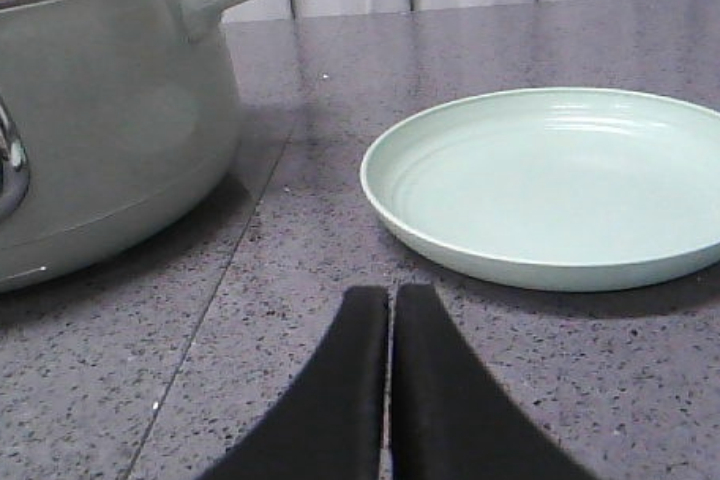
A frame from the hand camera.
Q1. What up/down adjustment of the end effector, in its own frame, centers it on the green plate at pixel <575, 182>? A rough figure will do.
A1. 9 cm down

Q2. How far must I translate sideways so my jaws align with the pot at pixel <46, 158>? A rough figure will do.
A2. 14 cm left

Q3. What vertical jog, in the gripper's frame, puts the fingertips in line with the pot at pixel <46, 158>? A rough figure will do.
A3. 5 cm down

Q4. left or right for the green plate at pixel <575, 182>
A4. right

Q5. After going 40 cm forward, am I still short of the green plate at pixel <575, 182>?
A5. no

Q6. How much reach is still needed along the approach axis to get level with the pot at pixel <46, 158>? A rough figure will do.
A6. 20 cm

